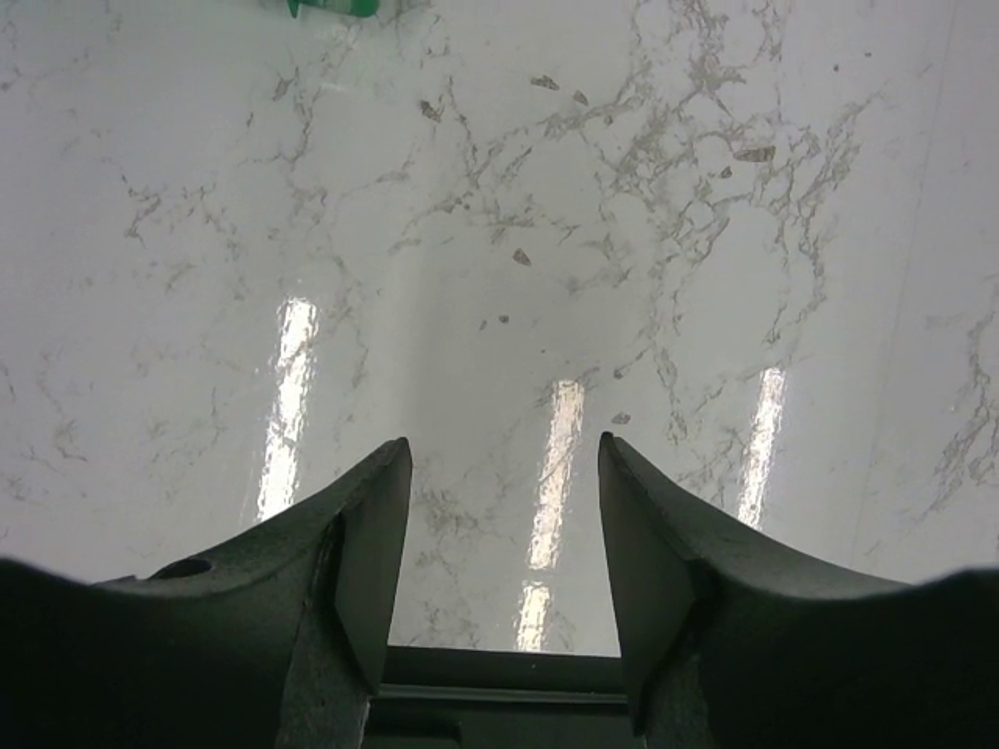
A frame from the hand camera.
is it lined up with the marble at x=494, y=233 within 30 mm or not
No.

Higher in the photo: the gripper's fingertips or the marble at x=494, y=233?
The marble at x=494, y=233.

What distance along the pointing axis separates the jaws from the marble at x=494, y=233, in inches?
7.1

